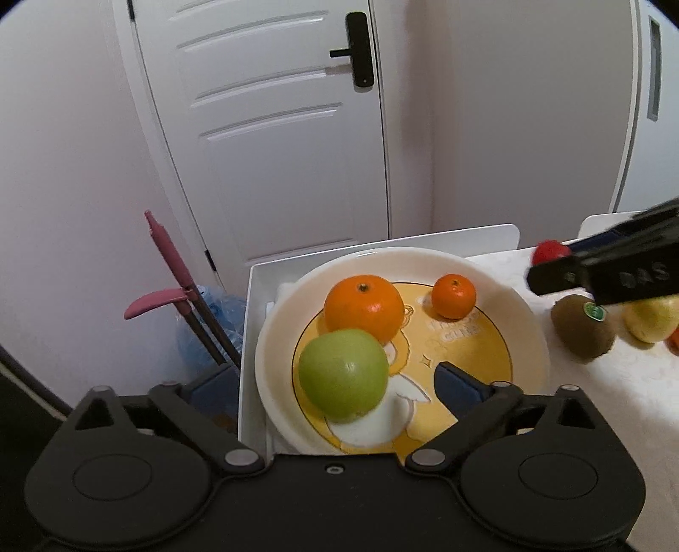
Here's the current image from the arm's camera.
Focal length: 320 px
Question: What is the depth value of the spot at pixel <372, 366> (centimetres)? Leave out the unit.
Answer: 17.3

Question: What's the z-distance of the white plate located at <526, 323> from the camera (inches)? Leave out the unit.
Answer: 8.0

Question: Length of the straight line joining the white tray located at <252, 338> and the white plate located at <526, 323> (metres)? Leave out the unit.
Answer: 0.202

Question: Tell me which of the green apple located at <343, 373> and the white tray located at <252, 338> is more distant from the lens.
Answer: white tray

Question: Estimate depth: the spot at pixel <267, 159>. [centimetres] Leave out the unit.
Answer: 103.6

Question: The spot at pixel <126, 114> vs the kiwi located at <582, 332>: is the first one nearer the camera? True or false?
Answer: False.

